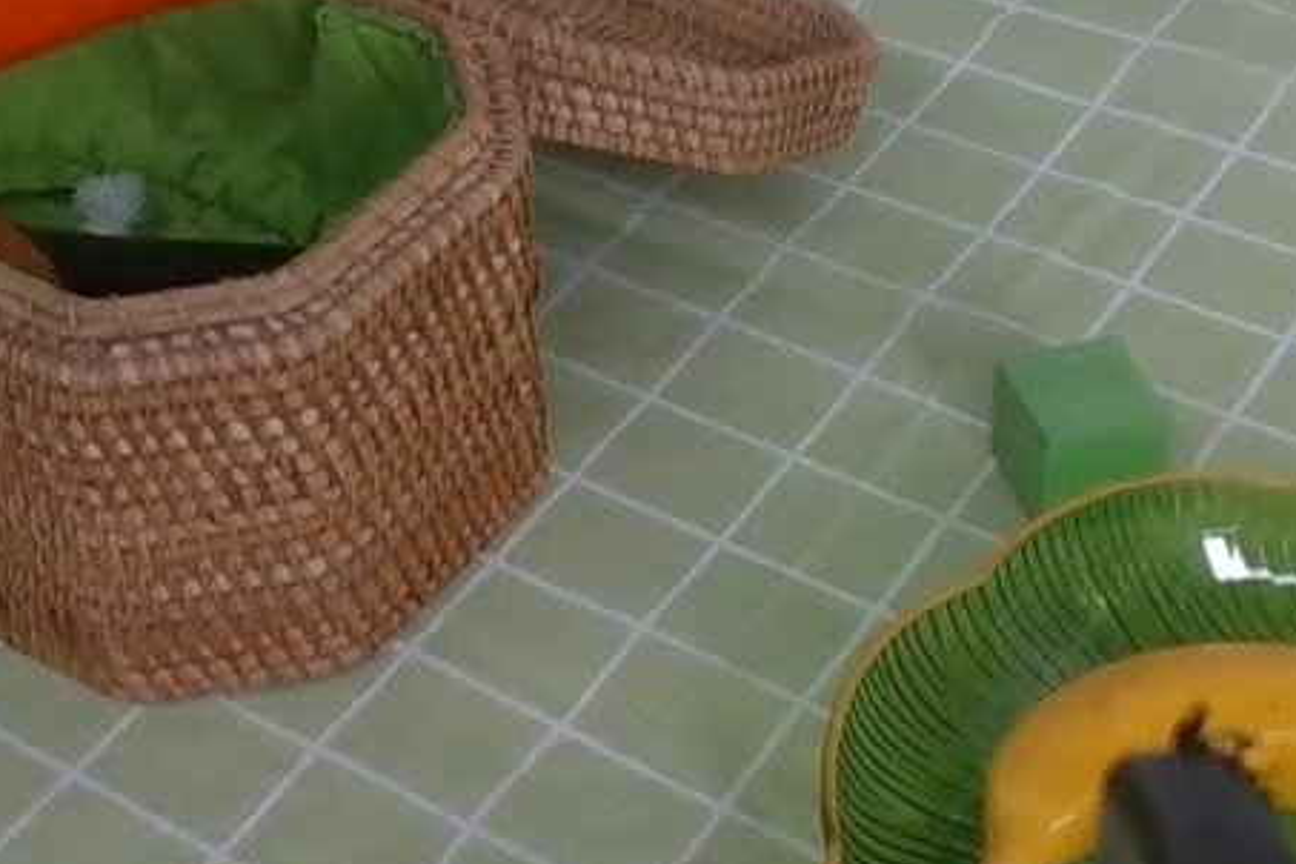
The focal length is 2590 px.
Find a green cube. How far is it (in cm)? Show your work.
Pixel: (1077, 404)
Endpoints: (994, 447), (1156, 390)
Apparent size = √((1156 - 994)² + (447 - 390)²) = 172 px
Physical size ≈ 4.4 cm
Depth = focal length × physical size / apparent size = 2590 × 4.4 / 172 = 66.3 cm
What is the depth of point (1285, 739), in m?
0.58
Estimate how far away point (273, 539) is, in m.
0.63
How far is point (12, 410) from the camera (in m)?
0.60
